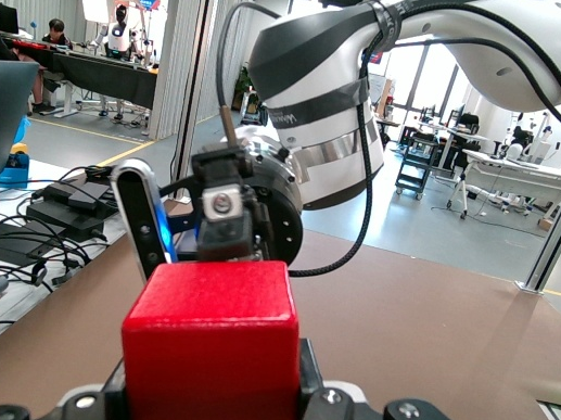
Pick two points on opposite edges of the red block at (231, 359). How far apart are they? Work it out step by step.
Physical span ~ 5.0 cm
Edges: (125, 361), (298, 359)
Span in the image = sqrt((298 - 125)**2 + (361 - 359)**2) = 173 px
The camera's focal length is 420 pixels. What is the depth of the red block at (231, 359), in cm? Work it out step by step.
Distance from the camera = focal length * physical span / span in the image = 420 * 5.0 / 173 = 12.1 cm
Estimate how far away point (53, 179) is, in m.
1.42
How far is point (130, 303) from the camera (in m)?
0.84
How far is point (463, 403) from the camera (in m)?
0.76
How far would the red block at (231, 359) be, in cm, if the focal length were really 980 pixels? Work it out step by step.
Distance from the camera = focal length * physical span / span in the image = 980 * 5.0 / 173 = 28.3 cm
